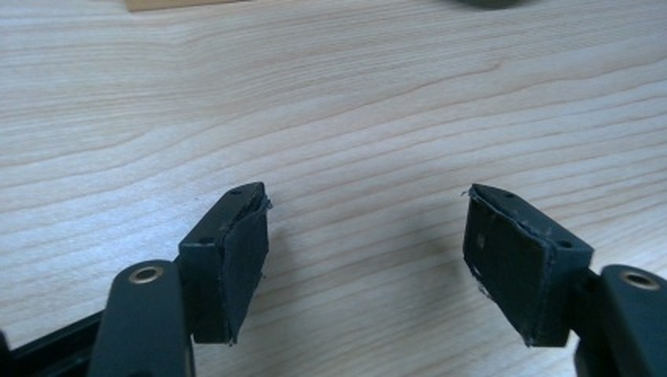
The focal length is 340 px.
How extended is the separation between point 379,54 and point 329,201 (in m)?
0.082

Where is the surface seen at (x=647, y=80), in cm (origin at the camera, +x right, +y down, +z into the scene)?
(15.3, -5.3, 16.6)

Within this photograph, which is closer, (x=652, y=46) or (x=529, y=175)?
(x=529, y=175)

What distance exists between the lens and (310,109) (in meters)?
0.140

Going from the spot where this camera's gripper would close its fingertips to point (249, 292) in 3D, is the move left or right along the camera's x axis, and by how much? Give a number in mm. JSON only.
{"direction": "left", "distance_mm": 29}

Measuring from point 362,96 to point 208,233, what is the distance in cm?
9.8

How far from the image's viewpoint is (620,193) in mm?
131

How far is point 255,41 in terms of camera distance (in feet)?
0.519

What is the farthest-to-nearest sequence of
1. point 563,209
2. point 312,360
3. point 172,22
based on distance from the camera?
1. point 172,22
2. point 563,209
3. point 312,360

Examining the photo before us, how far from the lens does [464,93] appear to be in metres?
0.152

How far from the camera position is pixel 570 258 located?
0.065 m

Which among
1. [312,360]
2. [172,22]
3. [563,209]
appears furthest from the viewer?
[172,22]

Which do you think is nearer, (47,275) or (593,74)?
(47,275)

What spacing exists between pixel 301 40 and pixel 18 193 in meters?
0.125

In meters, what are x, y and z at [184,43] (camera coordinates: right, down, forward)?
(-0.068, -0.066, 0.154)

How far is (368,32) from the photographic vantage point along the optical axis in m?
0.168

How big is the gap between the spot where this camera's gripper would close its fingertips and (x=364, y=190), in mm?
12

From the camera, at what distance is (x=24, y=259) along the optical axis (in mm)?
102

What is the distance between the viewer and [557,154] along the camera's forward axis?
0.138 meters

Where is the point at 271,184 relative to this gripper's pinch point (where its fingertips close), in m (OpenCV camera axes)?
(-0.032, -0.009, 0.008)

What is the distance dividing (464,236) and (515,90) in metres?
0.085

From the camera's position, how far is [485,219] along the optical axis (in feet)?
0.282

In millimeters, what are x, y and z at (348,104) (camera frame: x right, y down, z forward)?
(6, -35, 143)

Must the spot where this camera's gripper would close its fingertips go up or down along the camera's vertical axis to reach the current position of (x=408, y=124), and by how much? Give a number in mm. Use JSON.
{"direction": "up", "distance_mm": 34}

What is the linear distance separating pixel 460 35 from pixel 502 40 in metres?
0.022

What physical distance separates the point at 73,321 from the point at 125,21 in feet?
0.440

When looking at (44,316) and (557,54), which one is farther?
(557,54)
